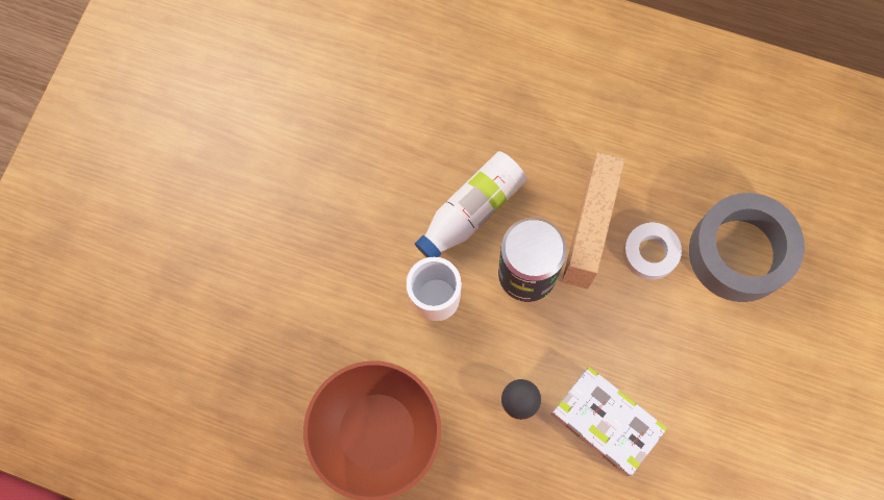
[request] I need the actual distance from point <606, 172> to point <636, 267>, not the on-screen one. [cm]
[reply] 12
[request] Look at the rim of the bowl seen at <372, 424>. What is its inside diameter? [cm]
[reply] 13
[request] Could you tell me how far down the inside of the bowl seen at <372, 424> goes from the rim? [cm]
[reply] 5
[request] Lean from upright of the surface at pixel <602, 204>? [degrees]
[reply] 90
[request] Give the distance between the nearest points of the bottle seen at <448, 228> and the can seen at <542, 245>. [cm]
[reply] 4
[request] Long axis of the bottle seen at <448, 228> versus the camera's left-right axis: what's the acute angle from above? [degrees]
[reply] 45
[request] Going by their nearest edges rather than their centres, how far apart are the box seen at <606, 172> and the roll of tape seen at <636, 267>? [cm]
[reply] 3
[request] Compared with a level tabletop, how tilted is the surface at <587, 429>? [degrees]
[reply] 1
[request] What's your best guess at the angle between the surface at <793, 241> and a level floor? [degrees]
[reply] 0
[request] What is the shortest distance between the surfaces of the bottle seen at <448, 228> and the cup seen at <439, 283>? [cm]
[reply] 1
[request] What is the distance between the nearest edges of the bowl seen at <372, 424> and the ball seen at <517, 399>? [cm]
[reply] 7
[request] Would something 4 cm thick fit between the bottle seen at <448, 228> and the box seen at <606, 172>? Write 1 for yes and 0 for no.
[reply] 1
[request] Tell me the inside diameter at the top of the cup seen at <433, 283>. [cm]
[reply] 5
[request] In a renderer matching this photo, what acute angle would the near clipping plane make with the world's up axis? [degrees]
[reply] 76
